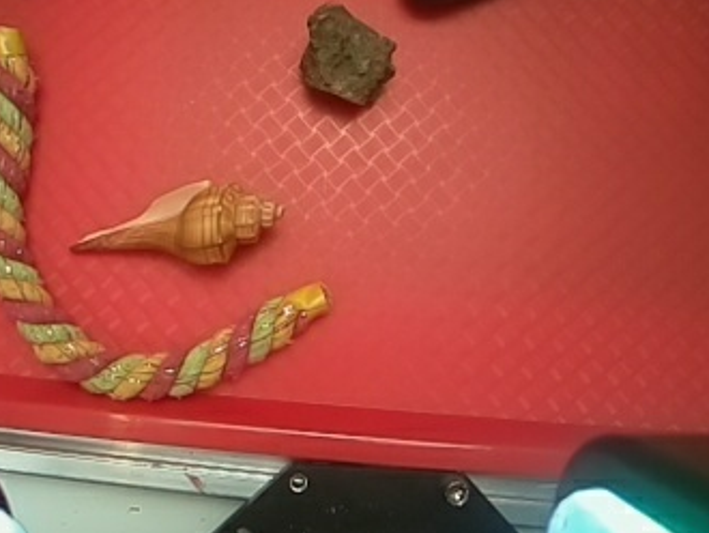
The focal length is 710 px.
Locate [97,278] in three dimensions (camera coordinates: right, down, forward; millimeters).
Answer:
(-103, 5, 278)

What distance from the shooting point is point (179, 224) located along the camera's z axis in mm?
267

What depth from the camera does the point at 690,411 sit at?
0.977 ft

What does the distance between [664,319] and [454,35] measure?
0.474 ft

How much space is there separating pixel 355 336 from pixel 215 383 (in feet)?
0.19

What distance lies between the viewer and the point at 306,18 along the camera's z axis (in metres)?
0.29

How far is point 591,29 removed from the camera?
0.31m

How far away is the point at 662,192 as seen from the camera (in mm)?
303

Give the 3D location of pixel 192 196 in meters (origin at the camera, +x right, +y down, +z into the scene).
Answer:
(-0.062, -0.027, 0.270)

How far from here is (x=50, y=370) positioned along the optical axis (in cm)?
27.3

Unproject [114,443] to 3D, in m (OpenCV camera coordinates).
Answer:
(-0.095, 0.071, 0.274)

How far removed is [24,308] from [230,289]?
0.08 meters

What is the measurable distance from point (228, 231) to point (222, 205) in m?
0.01

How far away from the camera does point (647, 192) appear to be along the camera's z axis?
11.92 inches

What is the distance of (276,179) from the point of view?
28.8cm

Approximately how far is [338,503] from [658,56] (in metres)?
0.23

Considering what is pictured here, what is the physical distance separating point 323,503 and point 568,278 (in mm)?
132

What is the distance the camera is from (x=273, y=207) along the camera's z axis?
0.28 meters
